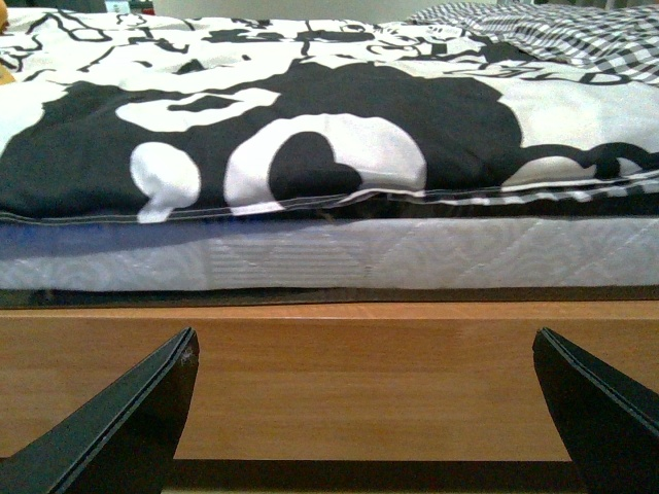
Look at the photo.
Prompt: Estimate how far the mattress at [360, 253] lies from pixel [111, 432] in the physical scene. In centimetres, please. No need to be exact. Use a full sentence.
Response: The distance separating pixel [111, 432] and the mattress at [360, 253] is roughly 20 cm.

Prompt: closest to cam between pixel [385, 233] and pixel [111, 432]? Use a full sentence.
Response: Depth-wise, of pixel [385, 233] and pixel [111, 432], the nearer is pixel [111, 432].

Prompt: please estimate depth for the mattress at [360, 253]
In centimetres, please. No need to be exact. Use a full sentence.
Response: The range from the camera to the mattress at [360, 253] is 26 cm.

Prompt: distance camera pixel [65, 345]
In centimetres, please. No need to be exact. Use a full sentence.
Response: The distance between the lens and pixel [65, 345] is 26 cm.

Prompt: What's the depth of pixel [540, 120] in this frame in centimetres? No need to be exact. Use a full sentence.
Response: The distance from the camera to pixel [540, 120] is 26 cm.

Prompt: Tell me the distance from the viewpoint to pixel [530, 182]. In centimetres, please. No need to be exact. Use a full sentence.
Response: From the look of it, pixel [530, 182] is 24 cm from the camera.

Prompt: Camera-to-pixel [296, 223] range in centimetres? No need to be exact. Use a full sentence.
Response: The distance from the camera to pixel [296, 223] is 25 cm.

